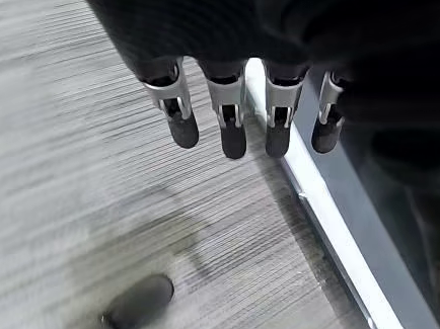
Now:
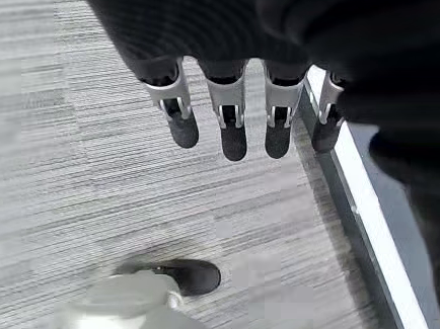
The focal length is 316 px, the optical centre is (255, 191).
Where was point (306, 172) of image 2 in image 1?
[267, 182]
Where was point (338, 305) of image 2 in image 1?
[319, 316]
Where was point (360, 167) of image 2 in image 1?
[318, 180]
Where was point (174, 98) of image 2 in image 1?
on the gripper
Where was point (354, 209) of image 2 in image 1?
[318, 226]
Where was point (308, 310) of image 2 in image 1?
[289, 328]
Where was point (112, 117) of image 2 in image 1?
[37, 164]
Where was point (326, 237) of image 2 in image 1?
[297, 248]
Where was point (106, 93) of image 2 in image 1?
[26, 136]
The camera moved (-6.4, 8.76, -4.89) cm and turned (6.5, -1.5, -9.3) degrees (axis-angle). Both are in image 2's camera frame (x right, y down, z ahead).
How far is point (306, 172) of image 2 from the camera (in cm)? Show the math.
Match in image 1: (267, 182)
Lens distortion: small
With the camera's turn undone = (267, 182) rotated by (-6.5, 1.5, 9.3) degrees = (274, 221)
Shift in y = 221 - 172 = 49 px
Pixels from centre = 221 - 191 = 30 px
Depth = (focal length * move down - pixels from centre * move ahead) / shift = (316 * 8.76 - 30 * (-4.89)) / 49 = (2768.16 - (-146.7)) / 49 = 2914.86 / 49 = 59.5 cm
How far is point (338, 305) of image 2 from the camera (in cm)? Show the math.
Match in image 1: (319, 316)
Lens distortion: small
With the camera's turn undone = (319, 316) rotated by (-6.5, 1.5, 9.3) degrees = (306, 370)
Shift in y = 370 - 305 = 65 px
Pixels from centre = 370 - 191 = 179 px
Depth = (focal length * move down - pixels from centre * move ahead) / shift = (316 * 8.76 - 179 * (-4.89)) / 65 = (2768.16 - (-875.31)) / 65 = 3643.47 / 65 = 56.1 cm
